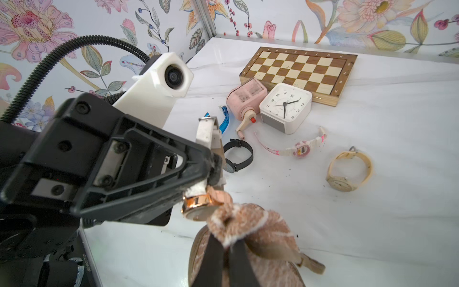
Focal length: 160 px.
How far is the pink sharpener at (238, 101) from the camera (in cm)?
36.7
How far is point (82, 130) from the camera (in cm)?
9.9
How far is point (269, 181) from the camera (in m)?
0.305
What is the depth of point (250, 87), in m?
0.373
